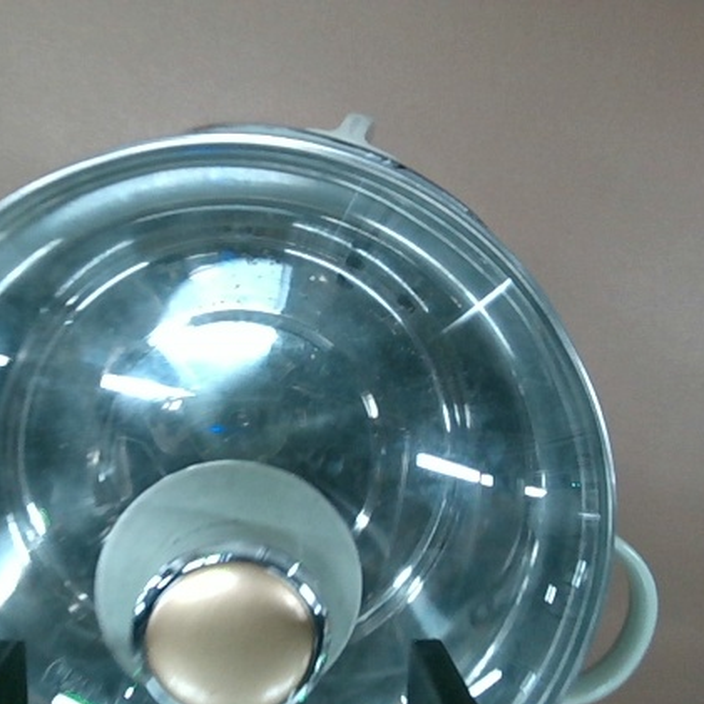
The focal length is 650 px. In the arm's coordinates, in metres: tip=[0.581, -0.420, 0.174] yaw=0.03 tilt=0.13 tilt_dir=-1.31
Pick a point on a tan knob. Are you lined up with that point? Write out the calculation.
Tan knob: at (229, 632)
Going straight down, the gripper lands at: (218, 653)
Gap right in the image ~ 0.004 m
Gap up in the image ~ 0.018 m
Image right, in the arm's axes = (cos(yaw), sin(yaw)) = (cos(0.03), sin(0.03)) = (1.000, 0.030)
Image up, in the arm's axes = (-sin(yaw), cos(yaw)) = (-0.030, 1.000)
Move = gap right * image right + gap up * image up = 0.004 * (1.000, 0.030) + 0.018 * (-0.030, 1.000) = (0.003, 0.018) m
Goal = tip + move = (0.581, -0.420) + (0.003, 0.018) = (0.584, -0.402) m
Distance to move = sqrt(0.003**2 + 0.018**2) = 0.018 m
Lined up (within 0.02 m)? 0.018 < 0.02, so yes
